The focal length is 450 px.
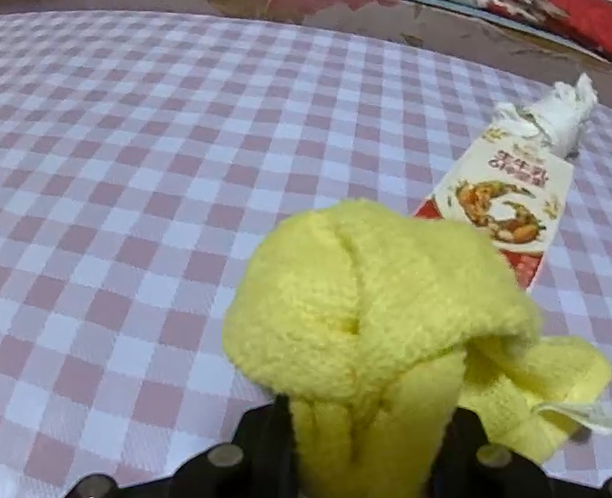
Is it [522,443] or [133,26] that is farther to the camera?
[133,26]

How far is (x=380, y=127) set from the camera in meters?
0.25

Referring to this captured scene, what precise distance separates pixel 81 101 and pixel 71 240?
12.1 cm

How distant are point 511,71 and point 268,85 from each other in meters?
0.28

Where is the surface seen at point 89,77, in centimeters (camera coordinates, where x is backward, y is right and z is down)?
(-25.6, -14.8, -11.4)

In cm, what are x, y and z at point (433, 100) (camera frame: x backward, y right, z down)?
(-28.4, 8.6, -10.4)

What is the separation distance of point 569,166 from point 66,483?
241mm

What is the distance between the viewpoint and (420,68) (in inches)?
12.54

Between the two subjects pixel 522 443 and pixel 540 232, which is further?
pixel 540 232

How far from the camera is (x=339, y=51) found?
320 mm

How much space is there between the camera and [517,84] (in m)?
0.33

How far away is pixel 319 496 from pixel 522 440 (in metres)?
0.06

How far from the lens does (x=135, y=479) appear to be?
10.6 centimetres

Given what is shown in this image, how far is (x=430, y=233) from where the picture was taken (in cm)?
10.1

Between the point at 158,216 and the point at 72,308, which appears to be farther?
the point at 158,216

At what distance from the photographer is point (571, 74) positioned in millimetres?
379

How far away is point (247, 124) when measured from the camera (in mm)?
233

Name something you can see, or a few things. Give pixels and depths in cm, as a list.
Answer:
- tabletop (47, 202): 17.6 cm
